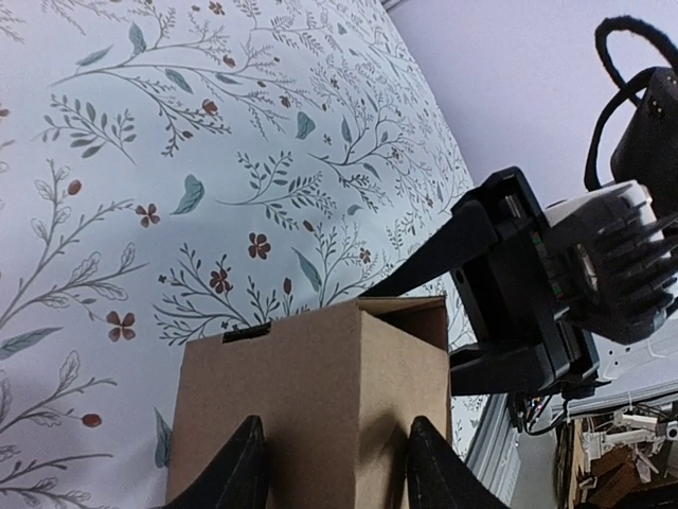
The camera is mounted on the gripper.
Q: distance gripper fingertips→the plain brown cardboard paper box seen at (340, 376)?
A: 20 millimeters
